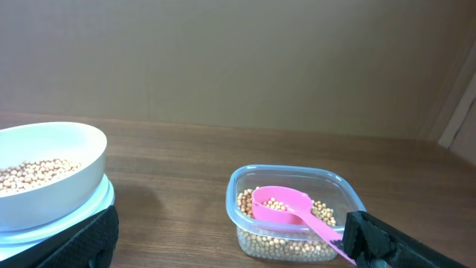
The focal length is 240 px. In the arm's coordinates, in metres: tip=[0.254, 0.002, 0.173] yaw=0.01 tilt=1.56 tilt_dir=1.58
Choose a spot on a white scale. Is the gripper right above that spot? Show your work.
White scale: at (17, 240)
Going straight down, the gripper lands: below the picture
Gap right in the picture ≈ -0.213 m
Gap up in the picture ≈ 0.102 m
Picture right, in the arm's axes = (cos(yaw), sin(yaw)) = (cos(0.01), sin(0.01)) = (1.000, 0.010)
Picture up, in the arm's axes = (-sin(yaw), cos(yaw)) = (-0.010, 1.000)
Move = gap right × picture right + gap up × picture up = -0.213 × (1.000, 0.010) + 0.102 × (-0.010, 1.000) = (-0.214, 0.100) m
Goal = tip + move = (0.254, 0.002) + (-0.214, 0.100) = (0.040, 0.102) m
Length of the move = √((-0.214)² + 0.100²) = 0.236 m
Lined up (within 0.02 m)? 0.236 ≥ 0.02, so no
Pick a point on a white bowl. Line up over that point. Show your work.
White bowl: at (68, 141)
Going straight down, the gripper lands: below the picture
Gap right in the picture ≈ -0.242 m
Gap up in the picture ≈ 0.244 m
Picture right, in the arm's axes = (cos(yaw), sin(yaw)) = (cos(0.01), sin(0.01)) = (1.000, 0.010)
Picture up, in the arm's axes = (-sin(yaw), cos(yaw)) = (-0.010, 1.000)
Move = gap right × picture right + gap up × picture up = -0.242 × (1.000, 0.010) + 0.244 × (-0.010, 1.000) = (-0.244, 0.242) m
Goal = tip + move = (0.254, 0.002) + (-0.244, 0.242) = (0.010, 0.244) m
Length of the move = √((-0.244)² + 0.242²) = 0.344 m
Lined up before moving (within 0.02 m)? 0.344 ≥ 0.02, so no
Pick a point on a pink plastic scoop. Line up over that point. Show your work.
Pink plastic scoop: at (296, 215)
Going straight down, the gripper lands: below the picture
Gap right in the picture ≈ 0.073 m
Gap up in the picture ≈ 0.125 m
Picture right, in the arm's axes = (cos(yaw), sin(yaw)) = (cos(0.01), sin(0.01)) = (1.000, 0.010)
Picture up, in the arm's axes = (-sin(yaw), cos(yaw)) = (-0.010, 1.000)
Move = gap right × picture right + gap up × picture up = 0.073 × (1.000, 0.010) + 0.125 × (-0.010, 1.000) = (0.072, 0.126) m
Goal = tip + move = (0.254, 0.002) + (0.072, 0.126) = (0.326, 0.128) m
Length of the move = √(0.072² + 0.126²) = 0.145 m
Lined up before moving (within 0.02 m)? 0.145 ≥ 0.02, so no
